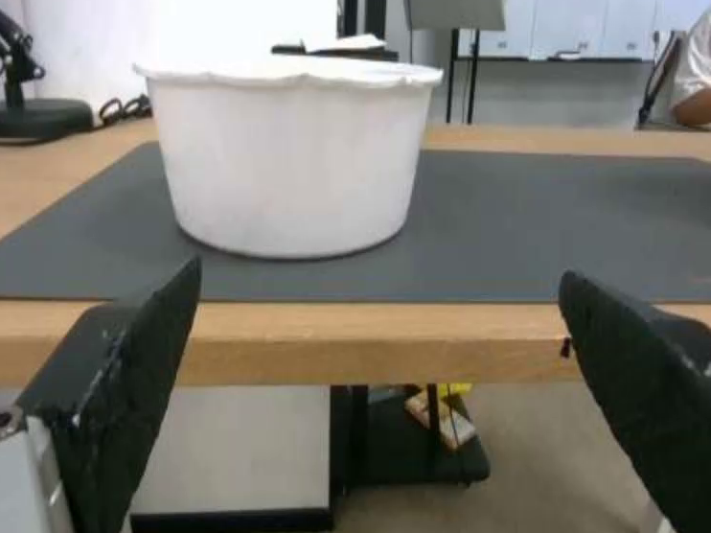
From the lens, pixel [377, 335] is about 28.2 centimeters away.
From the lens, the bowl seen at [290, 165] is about 31.2 centimeters away.
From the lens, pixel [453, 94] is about 295.5 centimeters away.
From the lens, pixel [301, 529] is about 115.3 centimeters away.
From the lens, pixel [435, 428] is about 132.3 centimeters away.
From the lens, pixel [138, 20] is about 81.6 centimeters away.
